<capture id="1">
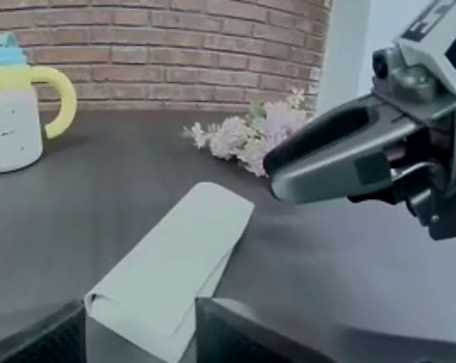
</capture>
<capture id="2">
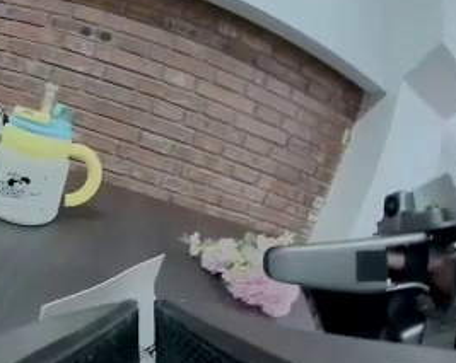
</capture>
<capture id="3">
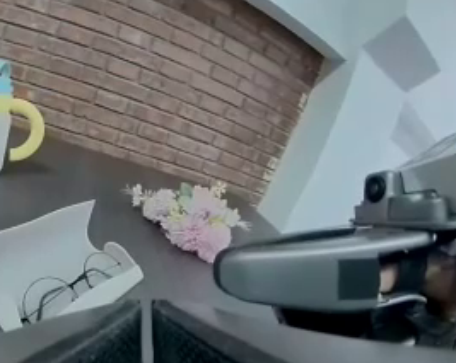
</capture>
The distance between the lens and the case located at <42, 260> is 21 cm.
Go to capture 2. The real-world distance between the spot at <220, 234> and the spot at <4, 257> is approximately 52 cm.
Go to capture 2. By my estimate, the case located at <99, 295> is 20 cm from the camera.
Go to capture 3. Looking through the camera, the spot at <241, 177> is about 115 cm away.
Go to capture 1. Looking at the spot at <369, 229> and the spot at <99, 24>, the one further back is the spot at <99, 24>.
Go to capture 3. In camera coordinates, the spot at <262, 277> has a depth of 11 cm.
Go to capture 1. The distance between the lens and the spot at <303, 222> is 29 cm.
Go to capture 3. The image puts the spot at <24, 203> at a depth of 29 cm.
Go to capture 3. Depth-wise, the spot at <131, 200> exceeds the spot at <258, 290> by 37 cm.
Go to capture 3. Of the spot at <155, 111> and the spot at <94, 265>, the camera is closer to the spot at <94, 265>.
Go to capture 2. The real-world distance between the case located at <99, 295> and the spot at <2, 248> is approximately 16 cm.
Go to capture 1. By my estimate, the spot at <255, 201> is 31 cm from the camera.
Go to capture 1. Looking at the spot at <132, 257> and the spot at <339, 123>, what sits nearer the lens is the spot at <132, 257>.
